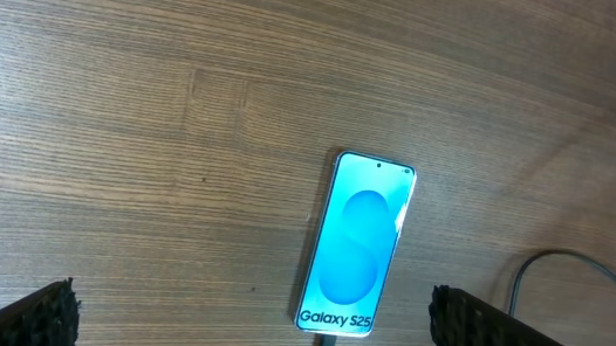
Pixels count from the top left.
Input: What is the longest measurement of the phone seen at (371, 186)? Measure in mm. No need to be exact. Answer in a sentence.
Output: Tip to tip, the phone seen at (371, 186) measures about 146 mm.
